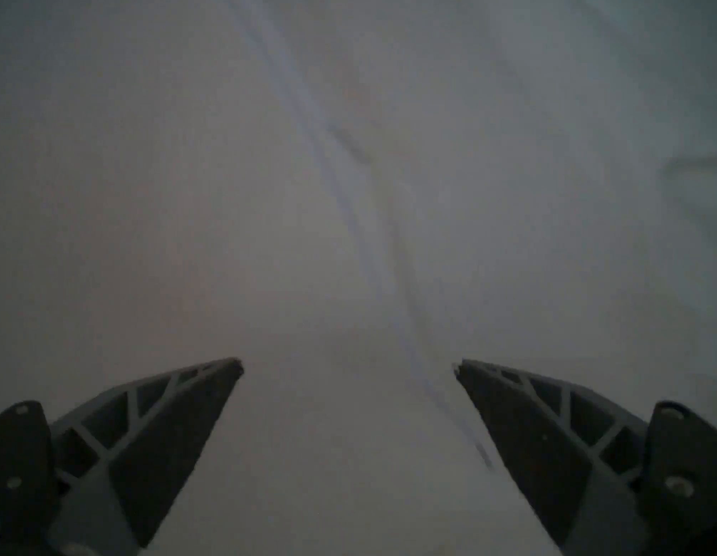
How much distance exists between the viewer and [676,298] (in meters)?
0.247

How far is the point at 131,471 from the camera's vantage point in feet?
0.202

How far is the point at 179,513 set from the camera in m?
0.229

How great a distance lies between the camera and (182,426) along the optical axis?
80 mm

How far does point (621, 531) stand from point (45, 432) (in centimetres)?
10.4

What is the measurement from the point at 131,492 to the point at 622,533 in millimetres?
92

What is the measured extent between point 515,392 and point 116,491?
90 millimetres

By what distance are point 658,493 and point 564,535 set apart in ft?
0.093

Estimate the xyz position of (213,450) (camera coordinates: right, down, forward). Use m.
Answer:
(-0.102, 0.122, 0.232)

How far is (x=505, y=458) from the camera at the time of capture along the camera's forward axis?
8.7 centimetres

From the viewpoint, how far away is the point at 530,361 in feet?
0.808

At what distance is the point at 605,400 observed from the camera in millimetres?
73

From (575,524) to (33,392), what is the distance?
0.340 metres

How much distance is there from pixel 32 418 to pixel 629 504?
0.108 m

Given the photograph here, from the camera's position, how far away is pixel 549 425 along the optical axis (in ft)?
0.233

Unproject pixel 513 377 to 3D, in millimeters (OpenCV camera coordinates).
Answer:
(43, 27, 93)

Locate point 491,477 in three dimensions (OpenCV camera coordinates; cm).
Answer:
(9.7, 14.7, 24.2)

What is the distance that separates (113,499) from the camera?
56 millimetres
